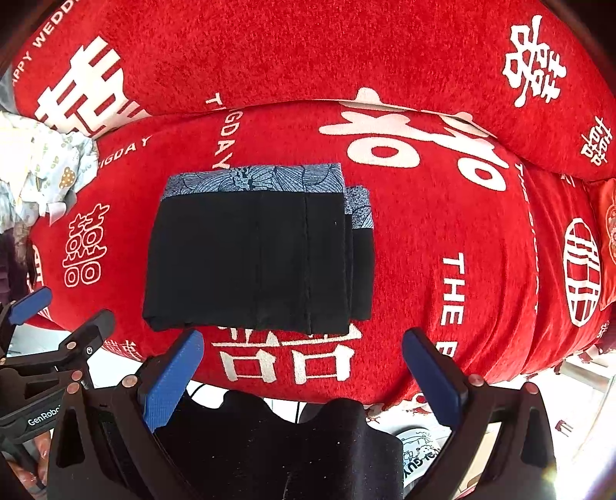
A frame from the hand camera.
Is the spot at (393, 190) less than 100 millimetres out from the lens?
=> no
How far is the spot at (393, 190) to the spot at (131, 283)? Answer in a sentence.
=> A straight line from the spot at (393, 190) to the spot at (131, 283) would be 471 millimetres long.
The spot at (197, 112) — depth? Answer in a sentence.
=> The estimated depth of the spot at (197, 112) from the camera is 359 millimetres.
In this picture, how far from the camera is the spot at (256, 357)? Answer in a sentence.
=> From the lens, the spot at (256, 357) is about 318 millimetres away.
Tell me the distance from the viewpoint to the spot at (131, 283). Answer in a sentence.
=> The spot at (131, 283) has a depth from the camera of 350 millimetres.
